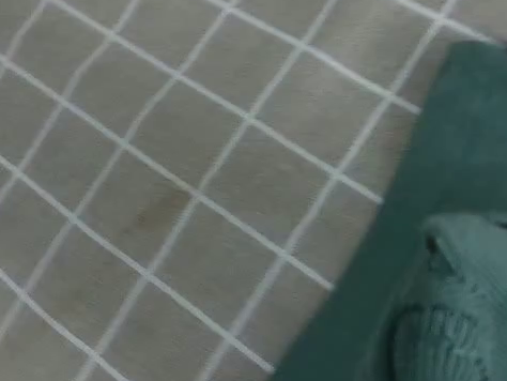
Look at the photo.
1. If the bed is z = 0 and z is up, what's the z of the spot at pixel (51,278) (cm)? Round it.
0 cm
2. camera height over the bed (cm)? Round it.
33 cm
